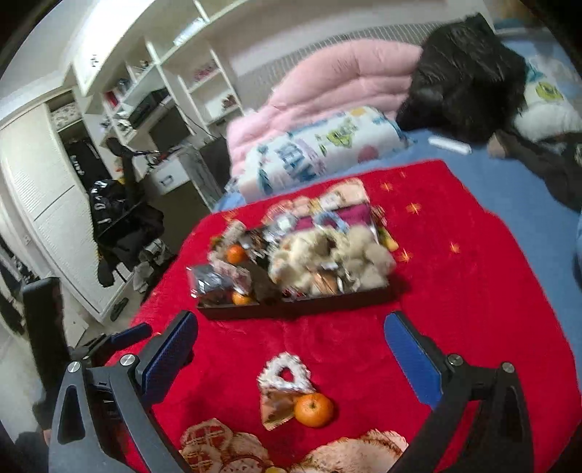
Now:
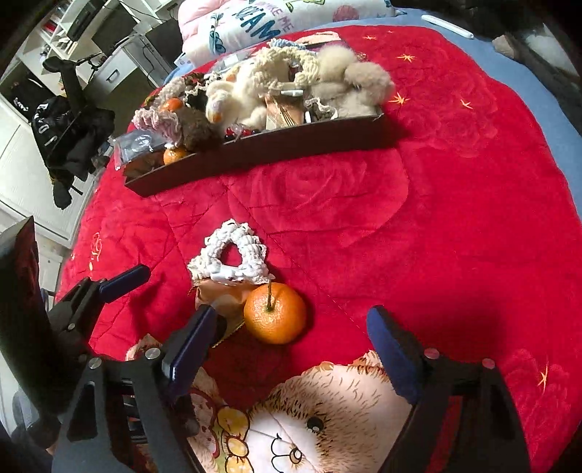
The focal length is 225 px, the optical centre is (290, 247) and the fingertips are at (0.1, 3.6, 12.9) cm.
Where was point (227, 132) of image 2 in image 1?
[285, 292]
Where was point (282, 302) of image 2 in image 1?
[320, 403]
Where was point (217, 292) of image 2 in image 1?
[280, 396]
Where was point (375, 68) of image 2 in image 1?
[384, 253]
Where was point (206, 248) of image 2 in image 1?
[268, 369]
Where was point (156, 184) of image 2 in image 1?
[224, 314]
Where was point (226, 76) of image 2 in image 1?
[284, 244]
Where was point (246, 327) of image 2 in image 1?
[294, 418]
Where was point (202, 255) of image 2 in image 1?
[266, 373]
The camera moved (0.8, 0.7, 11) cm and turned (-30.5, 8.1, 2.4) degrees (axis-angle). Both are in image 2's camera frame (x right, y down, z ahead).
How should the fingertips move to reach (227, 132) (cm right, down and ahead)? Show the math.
Same point in image 1: (285, 292)
Lens distortion: too large to triangulate
Estimated depth ~ 19.2 cm
Right of the camera ~ -6.1 cm
Down from the camera ~ -11.1 cm
Offset = (right, down, depth) - fingertips = (-6.1, -11.1, 19.2) - (0.1, 3.6, 12.9) = (-6.2, -14.7, 6.3) cm
Between the fingers? no
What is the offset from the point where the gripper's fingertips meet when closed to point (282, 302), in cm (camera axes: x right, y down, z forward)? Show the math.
Same point in image 1: (320, 403)
Lens distortion: too large to triangulate
Estimated depth ~ 13.0 cm
Right of the camera = (x - centre x) * depth / focal length = (282 - 290) * 13.0 / 225 = -0.5 cm
Down from the camera = (y - centre y) * depth / focal length = (302 - 247) * 13.0 / 225 = 3.2 cm
Offset = (right, down, depth) - fingertips = (-0.5, 3.2, 13.0) - (0.1, 3.6, 12.9) = (-0.6, -0.4, 0.1) cm
Between the fingers? yes
